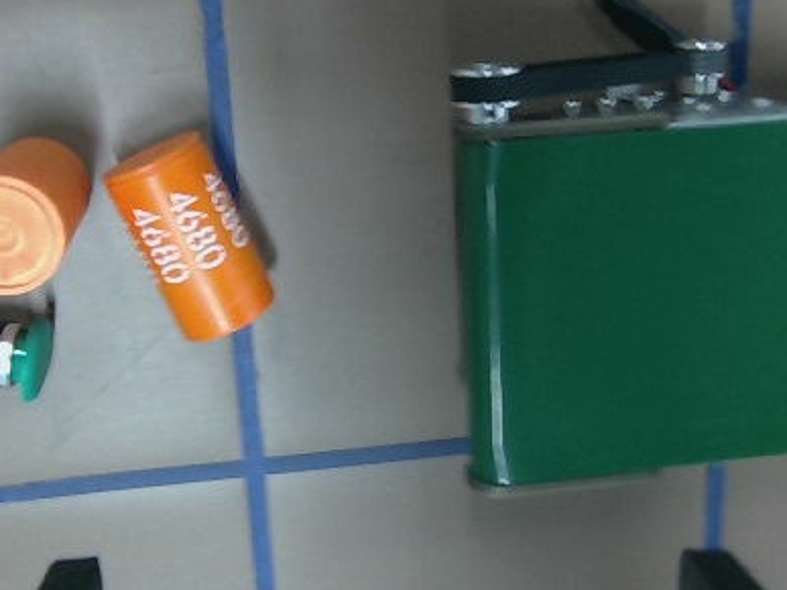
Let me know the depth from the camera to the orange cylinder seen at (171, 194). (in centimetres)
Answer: 38.0 centimetres
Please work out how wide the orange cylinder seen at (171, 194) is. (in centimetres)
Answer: 4.2 centimetres
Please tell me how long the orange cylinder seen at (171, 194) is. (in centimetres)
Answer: 8.4 centimetres
